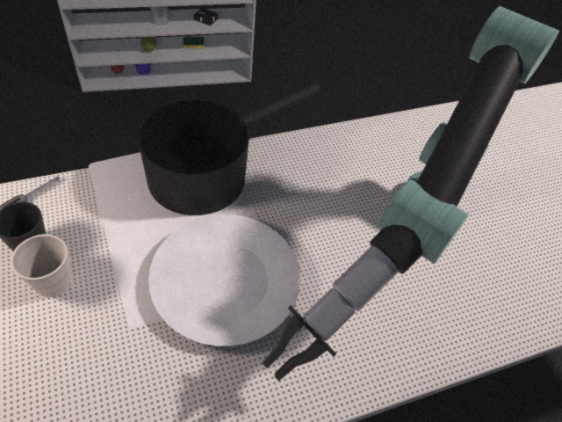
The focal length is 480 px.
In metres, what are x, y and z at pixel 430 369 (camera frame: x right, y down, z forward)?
(0.232, 0.246, 0.756)

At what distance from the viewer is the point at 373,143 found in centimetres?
106.6

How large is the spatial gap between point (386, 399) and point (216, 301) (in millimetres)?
302

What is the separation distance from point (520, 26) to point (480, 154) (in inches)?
7.53

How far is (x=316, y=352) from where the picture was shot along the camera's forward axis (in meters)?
0.621

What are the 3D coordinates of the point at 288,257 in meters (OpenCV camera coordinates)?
(0.013, 0.080, 0.836)

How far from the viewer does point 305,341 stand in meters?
0.763

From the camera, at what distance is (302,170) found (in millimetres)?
994

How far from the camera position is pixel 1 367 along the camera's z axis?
68.8 cm

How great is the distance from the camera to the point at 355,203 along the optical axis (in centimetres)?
95.3

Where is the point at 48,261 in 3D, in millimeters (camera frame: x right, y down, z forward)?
(-386, 84, 782)

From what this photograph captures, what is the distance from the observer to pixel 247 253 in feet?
2.786

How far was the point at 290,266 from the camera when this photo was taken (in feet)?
2.707

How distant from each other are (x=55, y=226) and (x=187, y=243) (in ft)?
0.796

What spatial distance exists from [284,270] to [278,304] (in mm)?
66

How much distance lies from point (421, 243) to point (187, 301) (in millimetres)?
382

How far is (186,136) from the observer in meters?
0.989

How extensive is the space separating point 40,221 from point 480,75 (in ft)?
2.296
